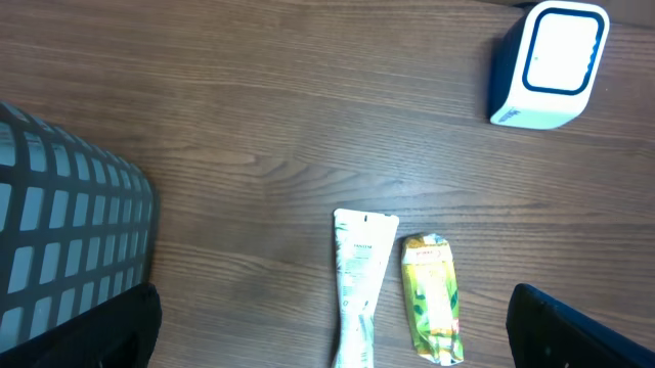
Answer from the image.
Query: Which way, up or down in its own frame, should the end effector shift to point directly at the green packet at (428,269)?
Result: Move down.
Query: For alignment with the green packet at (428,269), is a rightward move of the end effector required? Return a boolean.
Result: True
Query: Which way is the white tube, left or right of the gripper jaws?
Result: My answer: right.
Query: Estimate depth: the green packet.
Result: That's 367 mm.
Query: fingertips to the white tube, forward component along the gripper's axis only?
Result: Still 260 mm.
